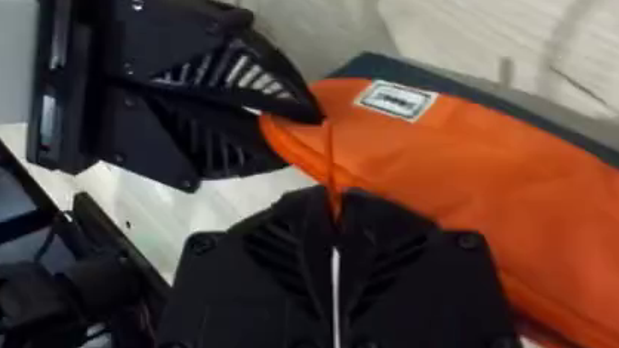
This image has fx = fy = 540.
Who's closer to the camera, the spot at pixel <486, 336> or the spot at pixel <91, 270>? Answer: The spot at pixel <486, 336>.
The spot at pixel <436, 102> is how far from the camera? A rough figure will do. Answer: 248 millimetres.
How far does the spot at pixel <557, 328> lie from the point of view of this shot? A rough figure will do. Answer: 185 millimetres.
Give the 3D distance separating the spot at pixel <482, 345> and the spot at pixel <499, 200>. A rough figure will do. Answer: 104 millimetres.
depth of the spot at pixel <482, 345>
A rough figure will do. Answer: 113 millimetres.
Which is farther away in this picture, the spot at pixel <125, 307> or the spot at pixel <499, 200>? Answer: The spot at pixel <125, 307>.
